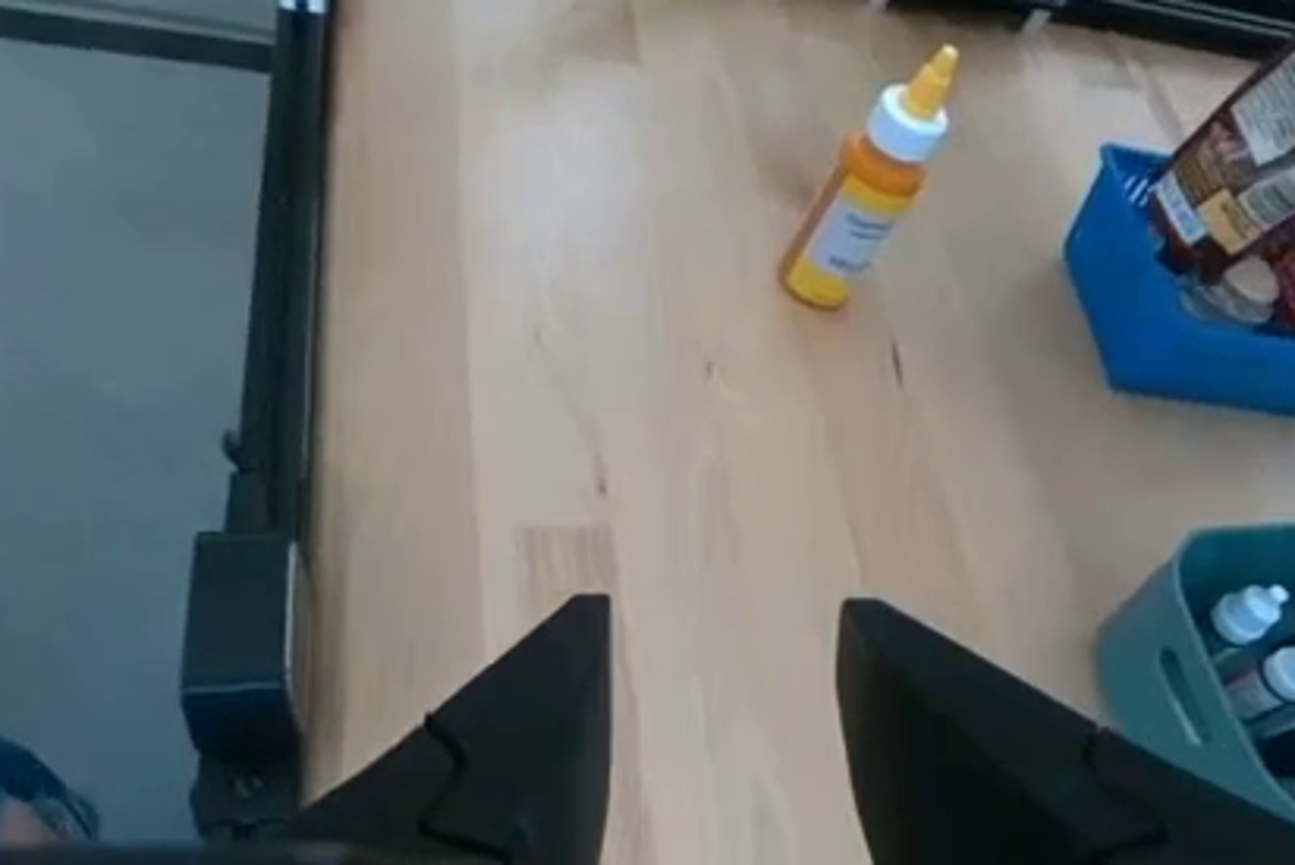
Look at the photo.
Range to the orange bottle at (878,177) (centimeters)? 39
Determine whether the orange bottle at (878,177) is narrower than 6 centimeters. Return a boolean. True
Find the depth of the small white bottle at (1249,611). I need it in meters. 0.36
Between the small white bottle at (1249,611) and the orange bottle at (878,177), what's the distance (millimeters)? 208
